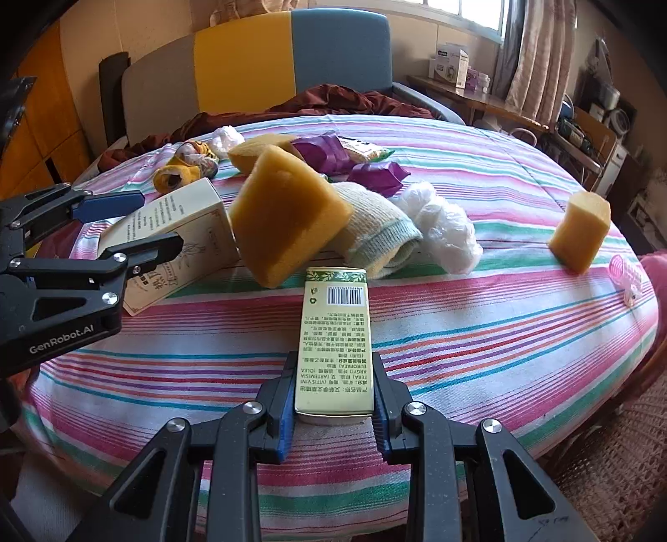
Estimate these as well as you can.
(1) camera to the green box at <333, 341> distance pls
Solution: 4.1 inches
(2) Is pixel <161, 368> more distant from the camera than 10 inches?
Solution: nope
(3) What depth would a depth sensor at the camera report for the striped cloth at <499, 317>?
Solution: 5.9 inches
